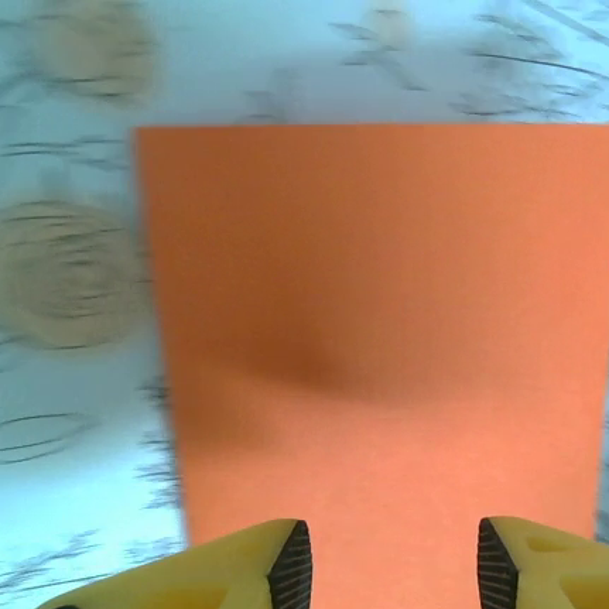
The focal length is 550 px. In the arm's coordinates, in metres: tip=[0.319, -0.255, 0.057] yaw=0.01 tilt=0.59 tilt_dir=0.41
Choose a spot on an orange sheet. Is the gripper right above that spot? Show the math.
Orange sheet: at (386, 296)
Spot straight below the gripper: (307, 461)
Offset right in the image ~ 0.019 m
Offset up in the image ~ 0.036 m
Image right, in the arm's axes = (cos(yaw), sin(yaw)) = (cos(0.01), sin(0.01)) = (1.000, 0.010)
Image up, in the arm's axes = (-sin(yaw), cos(yaw)) = (-0.010, 1.000)
Move = offset right * image right + offset up * image up = 0.019 * (1.000, 0.010) + 0.036 * (-0.010, 1.000) = (0.019, 0.036) m
New position = tip + move = (0.319, -0.255) + (0.019, 0.036) = (0.338, -0.219) m
Distance to move = sqrt(0.019**2 + 0.036**2) = 0.041 m
Lined up (within 0.02 m)? 0.041 >= 0.02, so no
